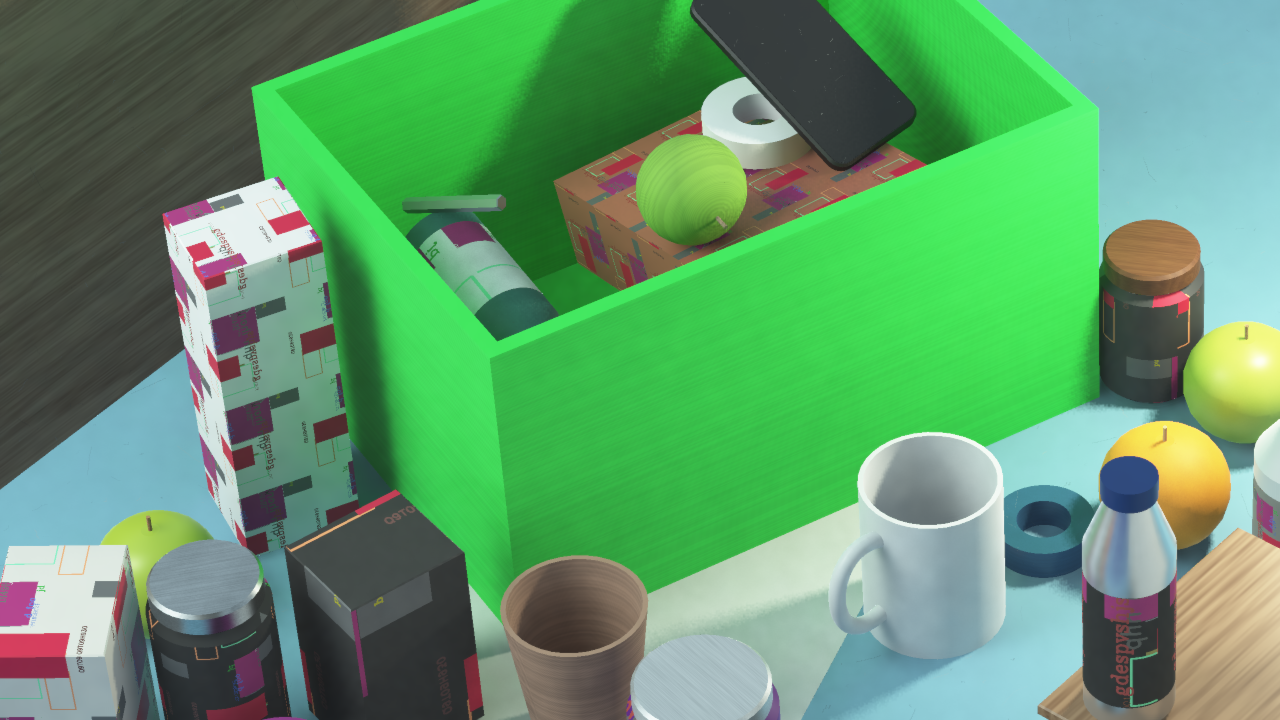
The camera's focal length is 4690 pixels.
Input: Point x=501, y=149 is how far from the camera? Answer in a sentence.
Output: Point x=501, y=149 sits about 2.89 metres away.
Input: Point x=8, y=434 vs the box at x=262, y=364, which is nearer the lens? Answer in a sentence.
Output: The box at x=262, y=364 is the nearer one.
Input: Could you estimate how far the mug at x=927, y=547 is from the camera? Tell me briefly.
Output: About 2.63 metres.
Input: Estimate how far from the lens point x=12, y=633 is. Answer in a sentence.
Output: The depth is 2.53 metres.
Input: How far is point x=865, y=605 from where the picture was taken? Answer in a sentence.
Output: It's roughly 2.70 metres from the lens.
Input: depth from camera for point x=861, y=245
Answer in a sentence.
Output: Point x=861, y=245 sits about 2.67 metres away.
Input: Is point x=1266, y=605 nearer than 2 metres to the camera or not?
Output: no
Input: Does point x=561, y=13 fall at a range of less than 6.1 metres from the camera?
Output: yes
